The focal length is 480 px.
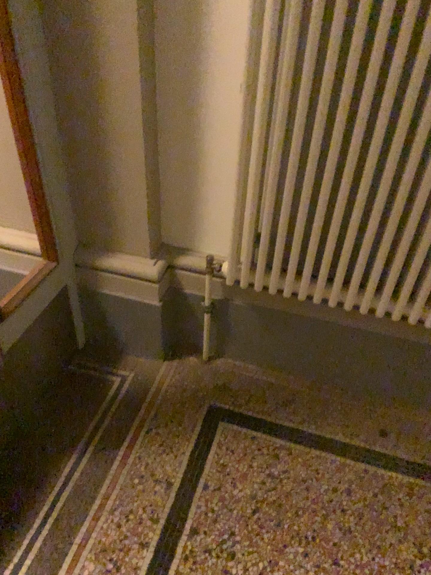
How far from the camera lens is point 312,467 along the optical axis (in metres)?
1.50

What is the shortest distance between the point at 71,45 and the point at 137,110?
0.73 feet

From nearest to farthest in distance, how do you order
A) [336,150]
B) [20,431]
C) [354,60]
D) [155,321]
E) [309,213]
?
[354,60] < [336,150] < [309,213] < [20,431] < [155,321]

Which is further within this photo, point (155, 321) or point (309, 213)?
point (155, 321)

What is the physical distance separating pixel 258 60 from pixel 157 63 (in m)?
0.32

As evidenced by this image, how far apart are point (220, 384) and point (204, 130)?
90cm

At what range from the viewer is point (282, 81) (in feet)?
3.63

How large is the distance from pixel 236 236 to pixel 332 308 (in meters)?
0.38

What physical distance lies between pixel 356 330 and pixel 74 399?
3.24ft

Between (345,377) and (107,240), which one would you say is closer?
(107,240)

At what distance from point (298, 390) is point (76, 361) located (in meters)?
0.83

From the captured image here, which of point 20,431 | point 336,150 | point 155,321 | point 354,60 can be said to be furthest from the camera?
point 155,321

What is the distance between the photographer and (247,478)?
1.46 meters

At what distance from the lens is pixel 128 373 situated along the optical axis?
1771 millimetres

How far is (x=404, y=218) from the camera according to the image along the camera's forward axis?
1.26 m

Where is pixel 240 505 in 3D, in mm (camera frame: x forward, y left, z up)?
(1394, -75, -654)

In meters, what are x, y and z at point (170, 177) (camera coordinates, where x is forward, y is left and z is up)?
(1.48, 0.14, 0.32)

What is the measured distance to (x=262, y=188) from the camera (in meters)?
1.29

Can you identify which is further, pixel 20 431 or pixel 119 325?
pixel 119 325

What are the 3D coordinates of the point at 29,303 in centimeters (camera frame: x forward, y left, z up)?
(143, 56, -7)

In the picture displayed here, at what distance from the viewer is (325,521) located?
4.50ft

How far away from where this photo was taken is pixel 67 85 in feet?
4.20

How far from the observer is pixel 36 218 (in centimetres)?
146
